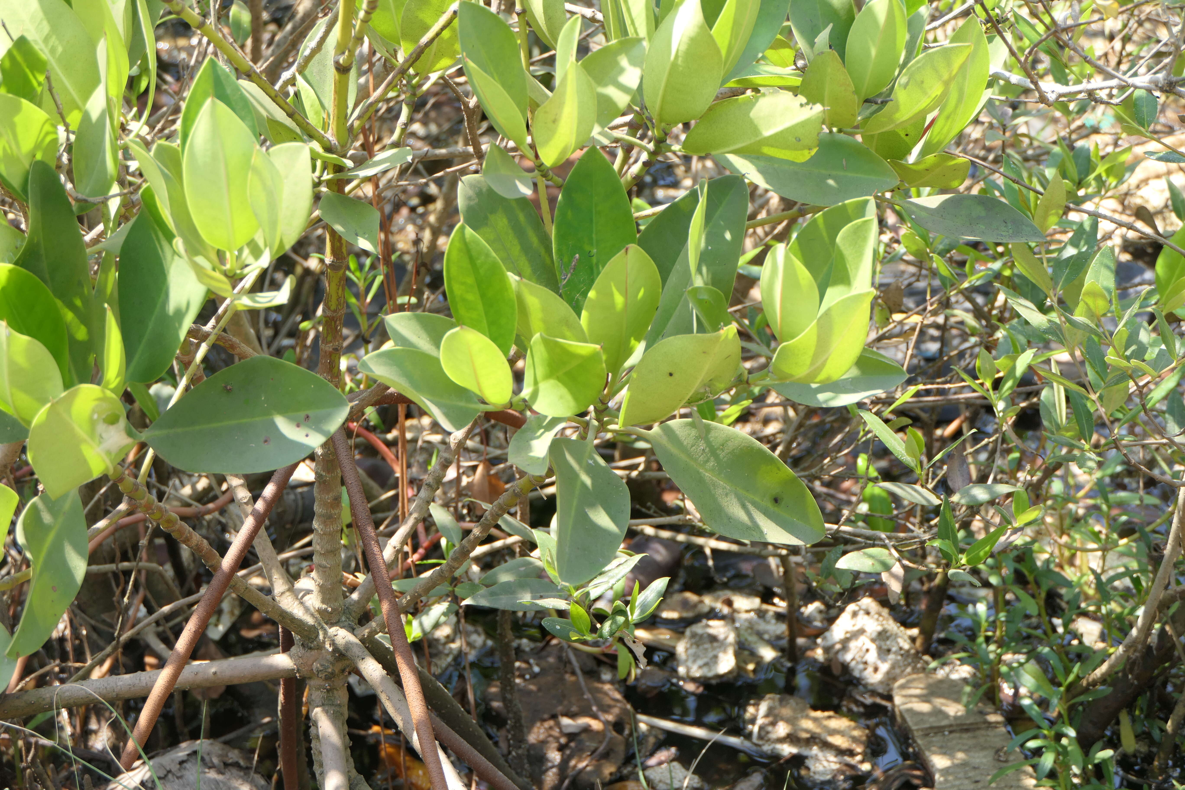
In this image, the depth of the green leaf at (60, 264) is roughly 0.65 m.
The segment joining the green leaf at (60, 264) and the spot at (615, 299) has a length of 0.28 m.
The distance separating the spot at (32, 65) and the spot at (553, 316) is roughly 0.32 m.
The depth of the spot at (615, 299) is 0.63 m.
From where the picture was taken, the spot at (553, 316) is about 0.63 m away.
